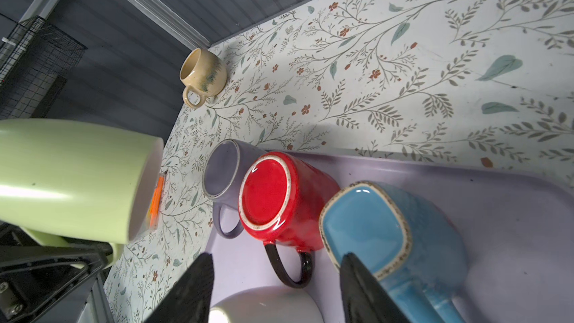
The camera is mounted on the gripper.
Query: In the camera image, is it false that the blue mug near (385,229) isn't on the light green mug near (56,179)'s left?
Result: no
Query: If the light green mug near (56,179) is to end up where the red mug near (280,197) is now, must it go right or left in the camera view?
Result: right
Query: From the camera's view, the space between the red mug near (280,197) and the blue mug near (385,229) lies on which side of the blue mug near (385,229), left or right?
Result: left
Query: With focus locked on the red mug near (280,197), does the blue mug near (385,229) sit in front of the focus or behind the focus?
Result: in front of the focus
